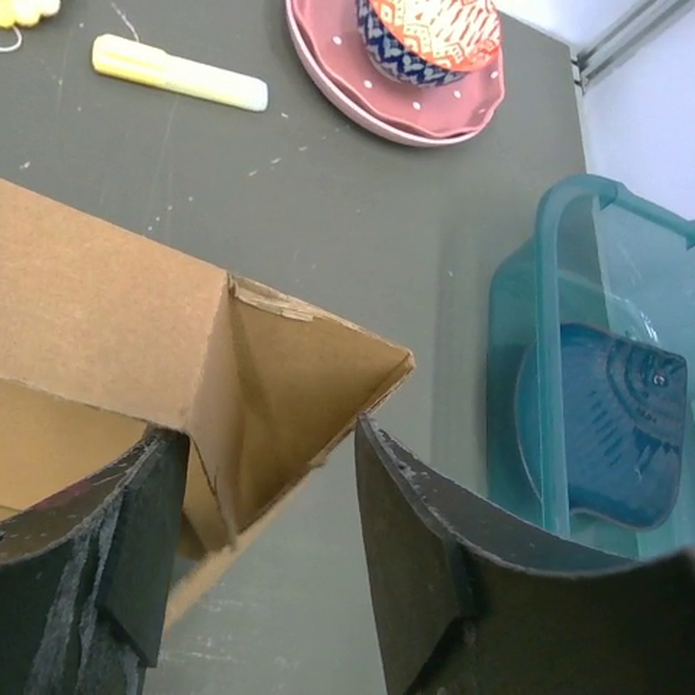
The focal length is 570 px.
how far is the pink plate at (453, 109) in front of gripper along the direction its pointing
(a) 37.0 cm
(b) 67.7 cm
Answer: a
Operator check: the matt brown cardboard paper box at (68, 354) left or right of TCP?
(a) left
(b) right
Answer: a
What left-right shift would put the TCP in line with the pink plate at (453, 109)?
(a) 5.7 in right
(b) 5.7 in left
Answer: a
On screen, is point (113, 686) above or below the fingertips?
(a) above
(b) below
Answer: b
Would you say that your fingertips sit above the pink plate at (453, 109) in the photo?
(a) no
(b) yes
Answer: a
